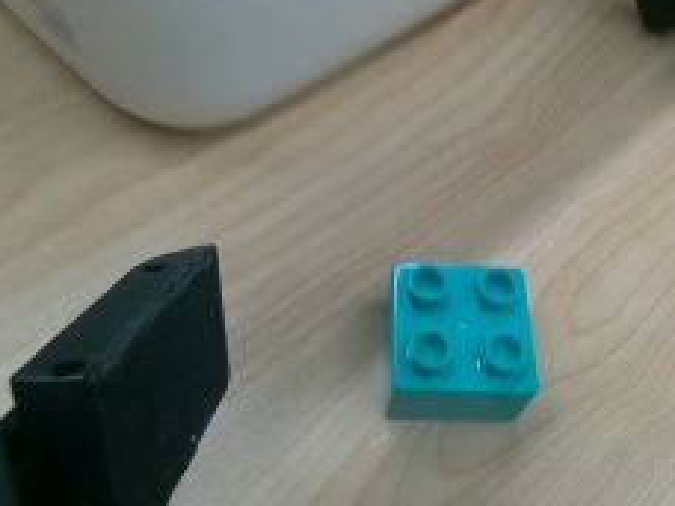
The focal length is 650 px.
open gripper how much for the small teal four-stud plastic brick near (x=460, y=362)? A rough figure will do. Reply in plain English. The true width of the small teal four-stud plastic brick near (x=460, y=362) is 3 cm.
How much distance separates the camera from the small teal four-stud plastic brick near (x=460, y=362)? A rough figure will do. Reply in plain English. The depth of the small teal four-stud plastic brick near (x=460, y=362) is 14 cm.
